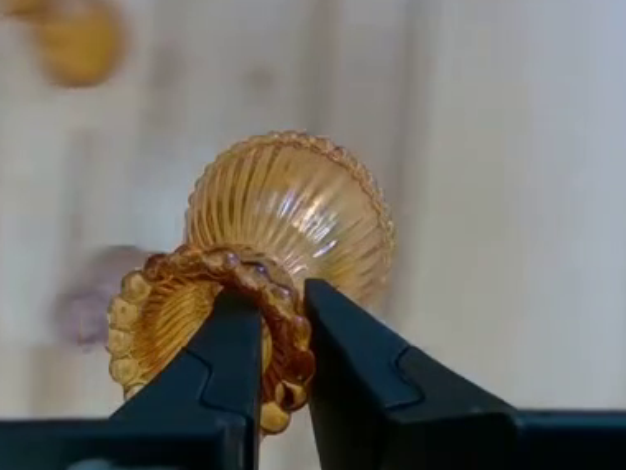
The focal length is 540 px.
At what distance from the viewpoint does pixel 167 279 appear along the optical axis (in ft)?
0.366

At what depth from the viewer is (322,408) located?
92 millimetres

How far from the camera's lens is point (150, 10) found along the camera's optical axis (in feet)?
1.180

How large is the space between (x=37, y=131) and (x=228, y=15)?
15.8cm

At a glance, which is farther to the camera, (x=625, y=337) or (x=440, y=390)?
(x=625, y=337)

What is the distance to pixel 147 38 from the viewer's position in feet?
1.180

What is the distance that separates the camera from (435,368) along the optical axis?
0.073 m

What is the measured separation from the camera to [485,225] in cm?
37.6

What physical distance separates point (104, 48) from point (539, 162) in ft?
0.987

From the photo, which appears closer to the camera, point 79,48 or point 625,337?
point 79,48

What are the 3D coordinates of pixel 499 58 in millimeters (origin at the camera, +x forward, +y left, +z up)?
(375, -124, 119)

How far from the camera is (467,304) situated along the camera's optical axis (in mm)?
376

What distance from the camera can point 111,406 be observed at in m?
0.362

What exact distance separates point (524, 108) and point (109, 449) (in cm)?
38.9

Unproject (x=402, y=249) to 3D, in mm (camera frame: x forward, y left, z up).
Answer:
(373, -59, -10)

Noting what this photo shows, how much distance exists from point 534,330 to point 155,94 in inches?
11.88

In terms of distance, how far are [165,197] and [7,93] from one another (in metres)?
0.138

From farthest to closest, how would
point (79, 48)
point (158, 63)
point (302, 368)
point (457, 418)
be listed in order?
point (158, 63)
point (79, 48)
point (302, 368)
point (457, 418)

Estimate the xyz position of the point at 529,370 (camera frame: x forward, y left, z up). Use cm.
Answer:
(37.8, -14.1, -8.9)

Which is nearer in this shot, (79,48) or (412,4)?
(79,48)

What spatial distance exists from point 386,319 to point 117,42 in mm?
263

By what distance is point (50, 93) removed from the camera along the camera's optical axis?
35.5cm

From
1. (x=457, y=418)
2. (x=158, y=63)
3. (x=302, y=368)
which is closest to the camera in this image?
(x=457, y=418)
